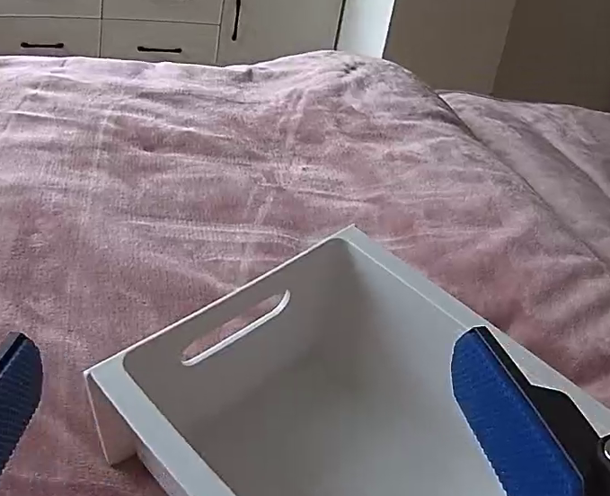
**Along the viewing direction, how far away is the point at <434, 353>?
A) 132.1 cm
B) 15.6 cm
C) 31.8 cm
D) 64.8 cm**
C

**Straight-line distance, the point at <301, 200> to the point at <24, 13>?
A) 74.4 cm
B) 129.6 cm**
B

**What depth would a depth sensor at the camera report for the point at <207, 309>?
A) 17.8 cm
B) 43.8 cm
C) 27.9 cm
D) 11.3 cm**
C

